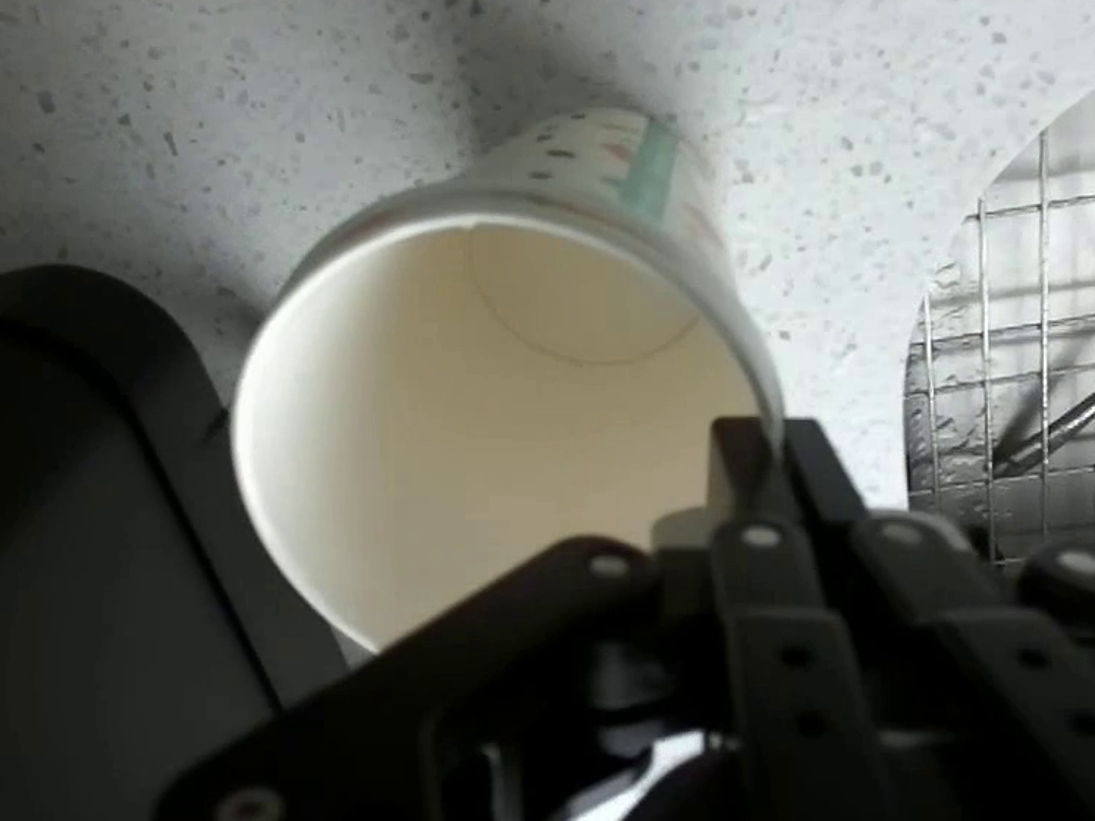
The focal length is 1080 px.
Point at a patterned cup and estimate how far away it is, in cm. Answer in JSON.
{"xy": [486, 456], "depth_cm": 22.7}
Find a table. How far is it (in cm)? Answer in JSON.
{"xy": [207, 15], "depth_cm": 26.4}
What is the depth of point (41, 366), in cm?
20.9
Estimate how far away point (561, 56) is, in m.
0.260
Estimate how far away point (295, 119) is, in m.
0.274
